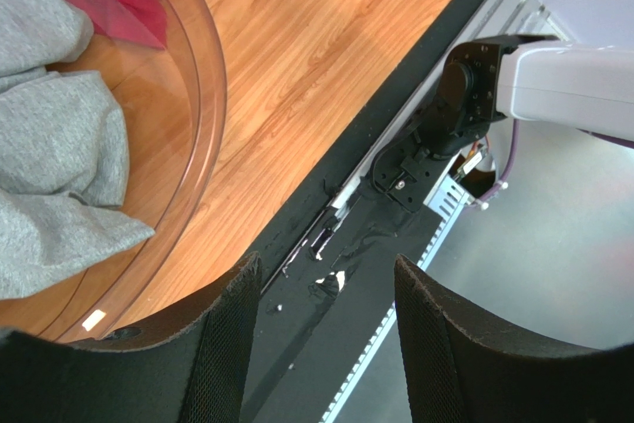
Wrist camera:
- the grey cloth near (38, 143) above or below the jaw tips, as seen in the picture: above
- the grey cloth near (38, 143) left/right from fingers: left: 7.6 inches
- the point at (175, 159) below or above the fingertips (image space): above
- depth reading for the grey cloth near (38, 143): 9.9 inches
